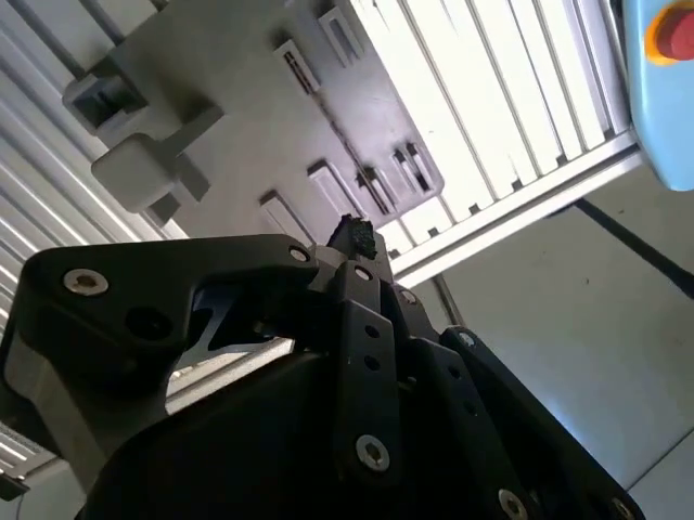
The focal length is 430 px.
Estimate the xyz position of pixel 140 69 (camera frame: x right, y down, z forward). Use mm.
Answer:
(-145, -134, 300)

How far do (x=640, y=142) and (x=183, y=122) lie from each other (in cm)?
34.7

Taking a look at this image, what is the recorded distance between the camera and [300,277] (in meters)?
0.106

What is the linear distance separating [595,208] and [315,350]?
1.075 meters

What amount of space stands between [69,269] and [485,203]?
34.4cm

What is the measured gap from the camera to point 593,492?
0.252 ft

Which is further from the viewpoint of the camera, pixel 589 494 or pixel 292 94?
pixel 292 94

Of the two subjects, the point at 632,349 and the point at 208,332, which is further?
the point at 632,349

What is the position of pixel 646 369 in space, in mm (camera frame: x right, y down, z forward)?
(1143, 421, 1612)

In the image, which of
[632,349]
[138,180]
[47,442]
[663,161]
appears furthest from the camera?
[632,349]

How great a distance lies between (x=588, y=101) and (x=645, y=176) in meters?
1.117

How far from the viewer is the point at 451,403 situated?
79mm

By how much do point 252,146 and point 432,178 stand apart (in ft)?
0.460

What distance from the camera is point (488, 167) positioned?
13.86 inches

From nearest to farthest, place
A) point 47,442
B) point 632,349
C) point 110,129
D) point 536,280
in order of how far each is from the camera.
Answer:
point 47,442 → point 110,129 → point 536,280 → point 632,349

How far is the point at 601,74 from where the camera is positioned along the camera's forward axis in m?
0.319

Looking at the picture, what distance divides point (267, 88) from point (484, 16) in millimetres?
160

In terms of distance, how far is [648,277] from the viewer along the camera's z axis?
4.602 feet

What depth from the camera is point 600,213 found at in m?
0.968

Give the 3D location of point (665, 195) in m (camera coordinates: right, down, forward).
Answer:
(0.938, -0.187, 1.247)

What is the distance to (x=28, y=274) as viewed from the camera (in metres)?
0.067

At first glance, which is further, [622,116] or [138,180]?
[622,116]

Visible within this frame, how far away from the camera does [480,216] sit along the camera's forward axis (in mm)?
373
